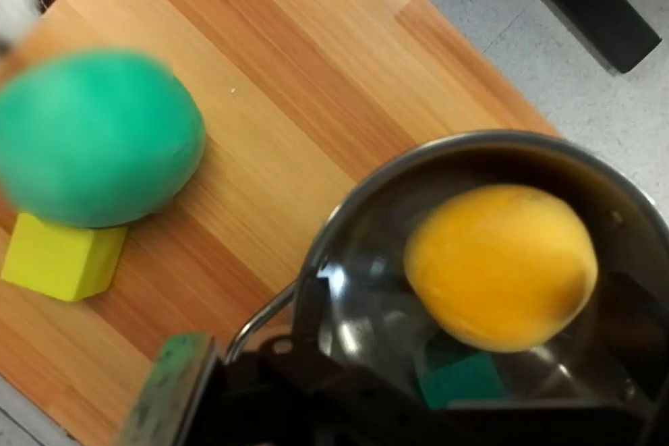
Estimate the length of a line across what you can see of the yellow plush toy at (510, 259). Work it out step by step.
True size ≈ 6.1 cm
Endpoints: (434, 319), (574, 210)
Size in the image = √((574 − 434)² + (319 − 210)²) = 177 px
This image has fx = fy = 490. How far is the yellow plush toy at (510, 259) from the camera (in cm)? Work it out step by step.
Depth = focal length × true size / size in the image = 490 × 6.1 / 177 = 16.9 cm
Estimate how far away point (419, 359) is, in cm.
20.5
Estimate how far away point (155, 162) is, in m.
0.169
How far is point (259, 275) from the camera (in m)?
0.222
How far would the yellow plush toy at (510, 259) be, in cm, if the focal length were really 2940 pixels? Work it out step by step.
Depth = focal length × true size / size in the image = 2940 × 6.1 / 177 = 101.3 cm
